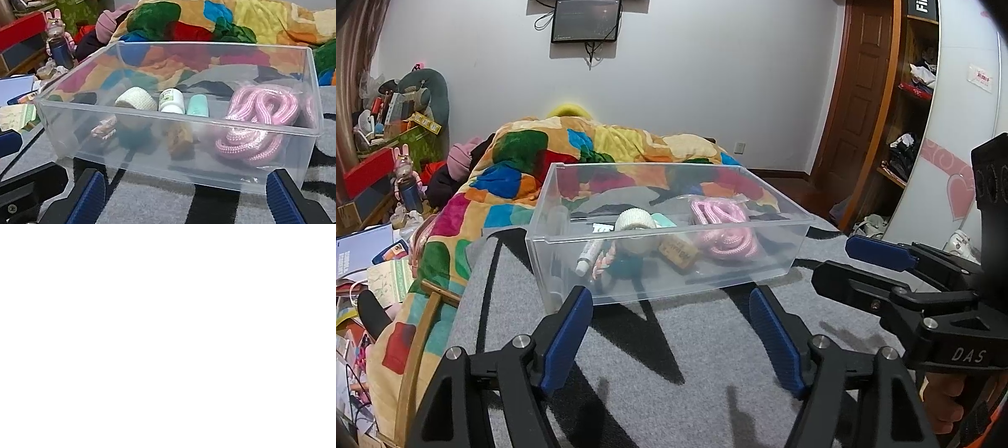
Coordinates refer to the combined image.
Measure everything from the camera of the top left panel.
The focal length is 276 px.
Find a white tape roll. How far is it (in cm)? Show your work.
Location: (136, 99)
Opposite edges: (119, 96), (155, 100)
Size in the image = √((155 − 119)² + (100 − 96)²) = 36 px
Physical size ≈ 3.5 cm
Depth = focal length × physical size ÷ size in the image = 276 × 3.5 ÷ 36 = 26.8 cm
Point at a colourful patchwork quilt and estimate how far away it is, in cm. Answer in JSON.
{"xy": [278, 27], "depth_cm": 78.0}
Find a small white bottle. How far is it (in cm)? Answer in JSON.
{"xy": [170, 101], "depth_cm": 29.6}
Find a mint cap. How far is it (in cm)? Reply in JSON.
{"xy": [198, 105], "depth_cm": 31.2}
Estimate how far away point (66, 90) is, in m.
0.283
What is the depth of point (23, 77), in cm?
90.3
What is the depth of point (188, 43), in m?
0.329
